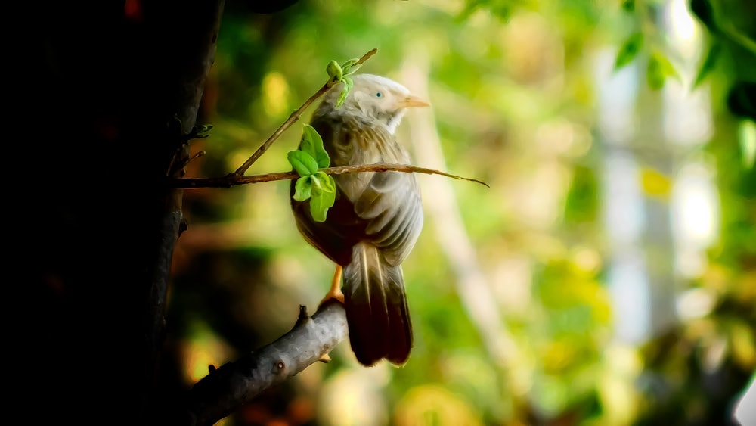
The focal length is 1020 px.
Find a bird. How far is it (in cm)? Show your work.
Location: (367, 214)
Edges: (360, 73), (374, 364)
Span in pixels = √((374 - 360)² + (364 - 73)²) = 291 px
Physical span ≈ 21.8 cm
Depth = focal length · physical span / span in pixels = 1020 · 21.8 / 291 = 76.4 cm
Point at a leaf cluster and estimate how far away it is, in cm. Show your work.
Location: (313, 174)
Edges: (305, 125), (320, 221)
Span in pixels = √((320 - 305)² + (221 - 125)²) = 97 px
Physical span ≈ 6.3 cm
Depth = focal length · physical span / span in pixels = 1020 · 6.3 / 97 = 66.2 cm
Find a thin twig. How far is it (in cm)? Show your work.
Location: (293, 174)
Edges: (168, 183), (486, 183)
Span in pixels = 486 - 168 = 318 px
Physical span ≈ 19.8 cm
Depth = focal length · physical span / span in pixels = 1020 · 19.8 / 318 = 63.5 cm
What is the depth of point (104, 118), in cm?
65.8
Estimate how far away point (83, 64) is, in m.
0.655
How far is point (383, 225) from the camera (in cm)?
76.3
